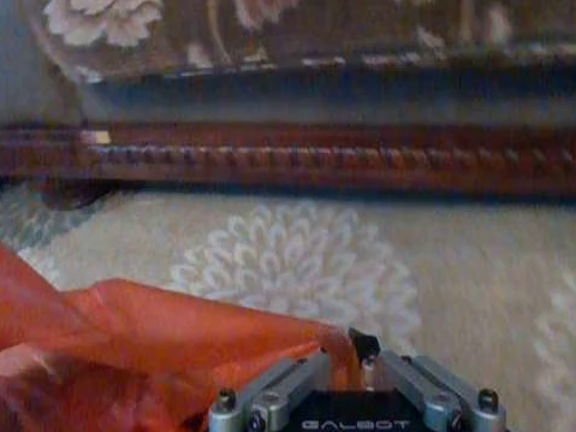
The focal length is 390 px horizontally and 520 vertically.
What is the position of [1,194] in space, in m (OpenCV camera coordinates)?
(-0.681, -0.039, 0.994)

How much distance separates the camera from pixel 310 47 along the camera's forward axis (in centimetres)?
51.6

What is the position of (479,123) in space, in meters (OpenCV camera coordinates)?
(0.305, -0.111, 0.598)

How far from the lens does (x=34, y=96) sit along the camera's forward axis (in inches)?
30.13

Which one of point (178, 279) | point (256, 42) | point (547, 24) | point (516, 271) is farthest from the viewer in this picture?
point (178, 279)

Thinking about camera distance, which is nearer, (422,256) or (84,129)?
(422,256)

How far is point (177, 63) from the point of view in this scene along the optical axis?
22.77 inches

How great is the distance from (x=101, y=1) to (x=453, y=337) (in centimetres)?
61.5

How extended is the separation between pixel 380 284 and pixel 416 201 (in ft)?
0.614

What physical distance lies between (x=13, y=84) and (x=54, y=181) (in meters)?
0.174

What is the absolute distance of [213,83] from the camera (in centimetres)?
67.4

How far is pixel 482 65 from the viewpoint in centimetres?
48.0

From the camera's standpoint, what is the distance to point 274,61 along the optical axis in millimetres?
542

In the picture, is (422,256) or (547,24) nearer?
(547,24)

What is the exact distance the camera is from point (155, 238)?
80.4 cm

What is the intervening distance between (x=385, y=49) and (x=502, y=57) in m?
0.145

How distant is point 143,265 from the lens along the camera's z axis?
2.490ft

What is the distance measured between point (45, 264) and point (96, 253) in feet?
0.318

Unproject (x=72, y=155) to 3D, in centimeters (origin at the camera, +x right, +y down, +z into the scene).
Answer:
(-42.0, -8.8, 80.5)

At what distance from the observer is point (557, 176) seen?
589mm

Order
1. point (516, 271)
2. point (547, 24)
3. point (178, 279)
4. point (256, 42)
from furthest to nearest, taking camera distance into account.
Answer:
point (178, 279)
point (516, 271)
point (256, 42)
point (547, 24)

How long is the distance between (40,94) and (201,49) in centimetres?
39.1

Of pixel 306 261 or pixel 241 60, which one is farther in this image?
pixel 306 261
